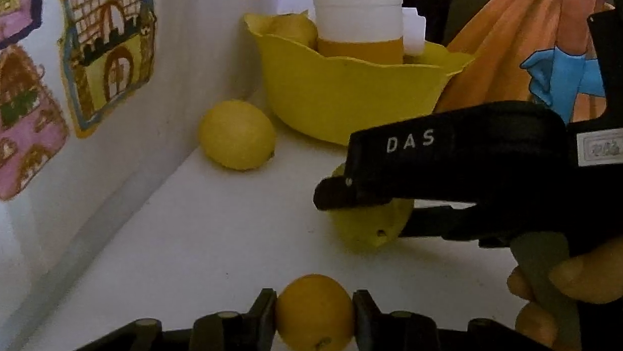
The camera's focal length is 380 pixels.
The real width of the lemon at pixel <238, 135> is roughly six centimetres.
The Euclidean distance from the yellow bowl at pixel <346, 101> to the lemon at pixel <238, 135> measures nine centimetres.
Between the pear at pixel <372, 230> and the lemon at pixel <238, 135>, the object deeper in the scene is the lemon.
